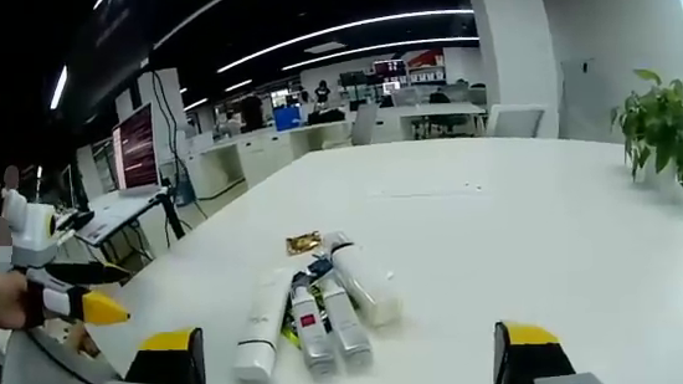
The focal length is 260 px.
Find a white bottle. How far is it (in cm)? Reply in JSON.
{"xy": [369, 286], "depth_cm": 27.7}
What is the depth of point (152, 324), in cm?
30.8
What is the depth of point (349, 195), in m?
0.651
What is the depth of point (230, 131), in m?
4.224
